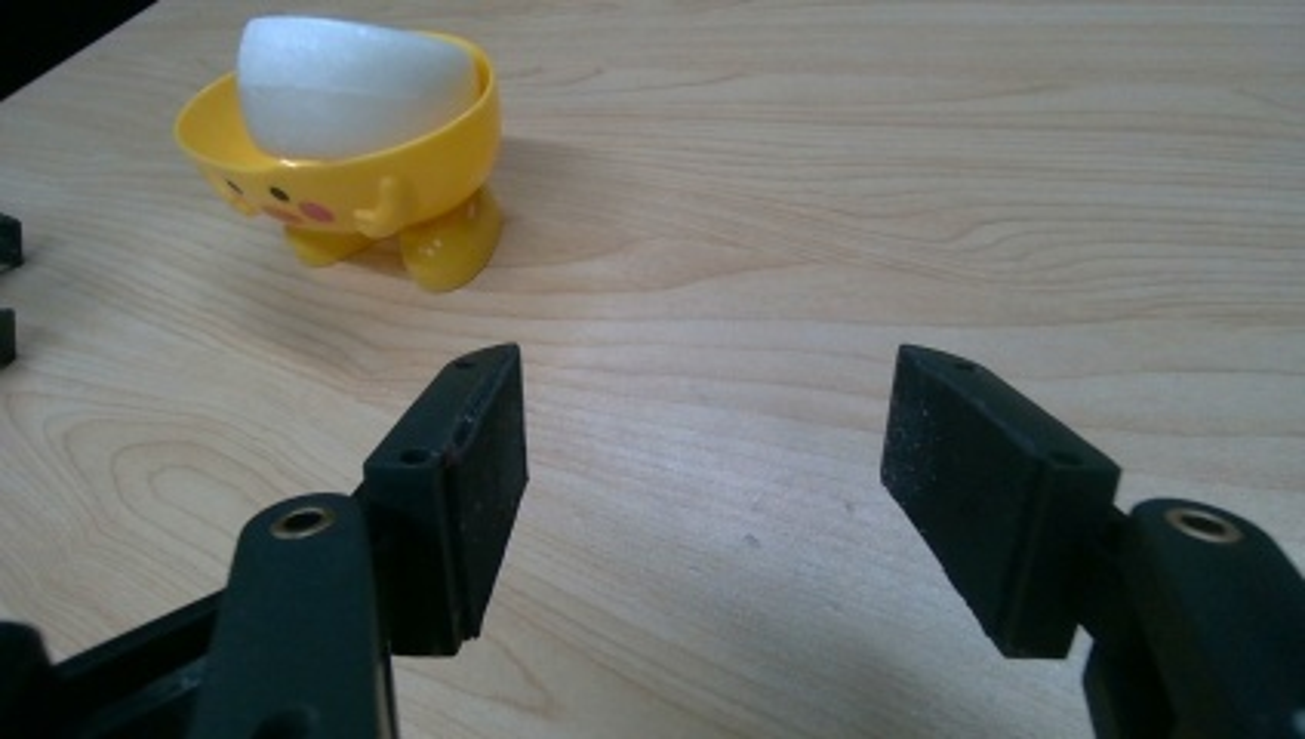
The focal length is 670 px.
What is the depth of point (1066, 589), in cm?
7.3
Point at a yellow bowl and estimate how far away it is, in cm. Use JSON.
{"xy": [355, 201], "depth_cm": 18.8}
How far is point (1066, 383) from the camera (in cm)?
15.4
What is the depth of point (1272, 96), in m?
0.195
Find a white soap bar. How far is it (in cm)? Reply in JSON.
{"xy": [352, 84], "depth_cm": 17.1}
